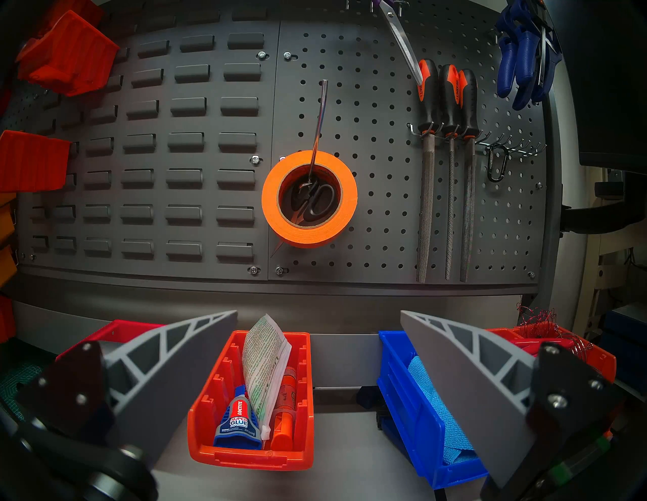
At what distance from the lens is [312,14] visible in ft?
1.011

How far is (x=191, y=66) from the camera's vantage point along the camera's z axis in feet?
1.004

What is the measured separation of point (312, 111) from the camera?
0.327 meters

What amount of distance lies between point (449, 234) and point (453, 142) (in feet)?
0.421

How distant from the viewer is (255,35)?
0.306 metres

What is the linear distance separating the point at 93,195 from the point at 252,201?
0.251 m

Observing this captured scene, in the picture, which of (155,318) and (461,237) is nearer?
(461,237)

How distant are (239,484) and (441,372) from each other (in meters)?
0.322

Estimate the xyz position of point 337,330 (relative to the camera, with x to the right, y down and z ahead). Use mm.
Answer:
(35, 159, 472)

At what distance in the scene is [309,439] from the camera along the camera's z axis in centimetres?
18.2

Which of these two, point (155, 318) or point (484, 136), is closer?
point (484, 136)

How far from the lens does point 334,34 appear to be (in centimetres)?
31.4

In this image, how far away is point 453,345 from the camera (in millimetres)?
71

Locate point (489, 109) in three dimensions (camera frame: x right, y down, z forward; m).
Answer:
(0.268, -0.219, 0.340)

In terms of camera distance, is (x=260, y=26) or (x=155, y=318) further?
(x=155, y=318)

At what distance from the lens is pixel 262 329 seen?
0.293m

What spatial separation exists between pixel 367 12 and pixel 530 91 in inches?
10.25
